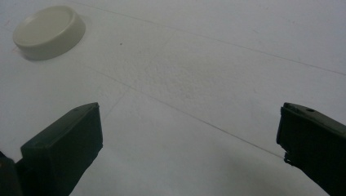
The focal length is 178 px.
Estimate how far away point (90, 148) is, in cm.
7.8
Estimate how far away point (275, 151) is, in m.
0.129
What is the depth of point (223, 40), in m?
0.193
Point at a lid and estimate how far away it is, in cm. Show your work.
Position in the image: (49, 32)
Edges: (20, 50), (79, 15)
Apparent span = sqrt((79 - 20)**2 + (50 - 15)**2) = 69 px
Physical span ~ 7.9 cm
Depth = focal length * physical span / apparent span = 178 * 7.9 / 69 = 20.4 cm
